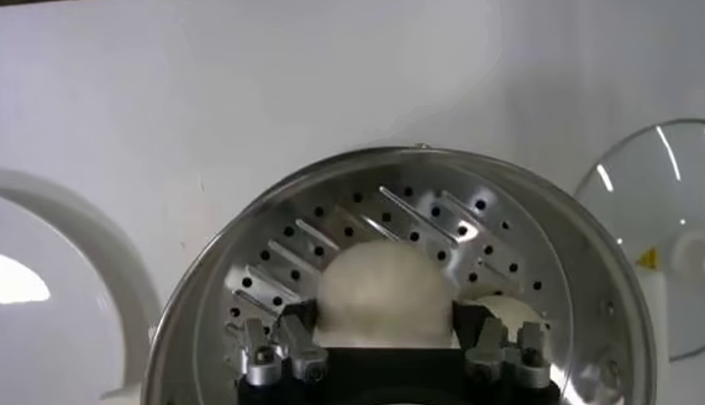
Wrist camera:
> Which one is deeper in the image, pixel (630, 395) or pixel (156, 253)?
pixel (156, 253)
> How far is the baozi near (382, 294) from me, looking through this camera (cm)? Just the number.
21.7
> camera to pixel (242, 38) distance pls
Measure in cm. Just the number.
40.1
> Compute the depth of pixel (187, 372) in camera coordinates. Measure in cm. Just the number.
26.9
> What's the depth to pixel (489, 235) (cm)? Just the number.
29.1
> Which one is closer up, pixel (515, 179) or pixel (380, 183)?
pixel (515, 179)
